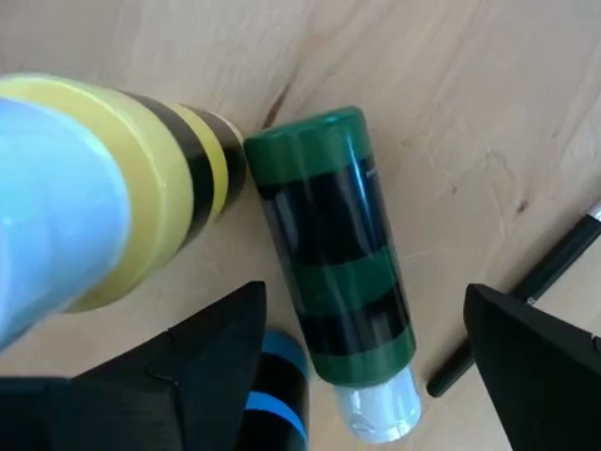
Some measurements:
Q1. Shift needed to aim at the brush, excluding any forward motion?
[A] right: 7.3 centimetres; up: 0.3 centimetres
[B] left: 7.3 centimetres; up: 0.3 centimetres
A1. [A] right: 7.3 centimetres; up: 0.3 centimetres

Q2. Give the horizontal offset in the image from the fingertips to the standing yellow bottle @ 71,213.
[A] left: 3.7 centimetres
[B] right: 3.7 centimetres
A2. [A] left: 3.7 centimetres

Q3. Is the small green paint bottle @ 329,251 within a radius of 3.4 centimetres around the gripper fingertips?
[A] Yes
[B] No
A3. [A] Yes

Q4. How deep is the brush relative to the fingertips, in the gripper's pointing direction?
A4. 2.8 centimetres

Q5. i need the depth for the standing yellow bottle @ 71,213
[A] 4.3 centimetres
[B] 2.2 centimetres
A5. [A] 4.3 centimetres

